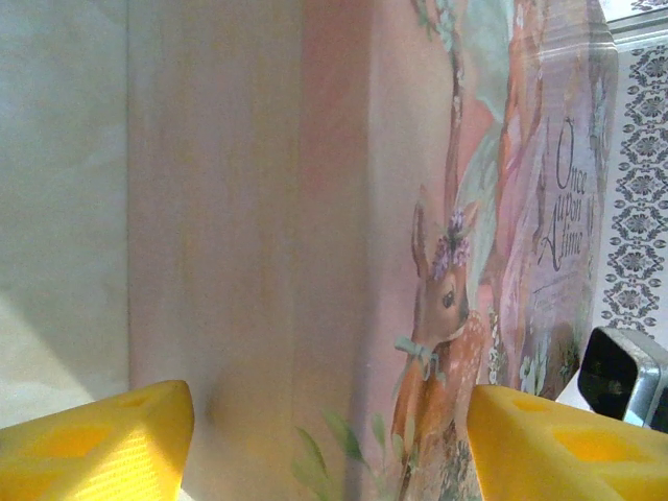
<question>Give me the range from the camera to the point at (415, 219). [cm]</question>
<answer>approx. 7.0 centimeters</answer>
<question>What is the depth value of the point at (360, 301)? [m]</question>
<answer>approx. 0.064 meters</answer>
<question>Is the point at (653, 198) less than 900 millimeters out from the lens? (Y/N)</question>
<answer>Y</answer>
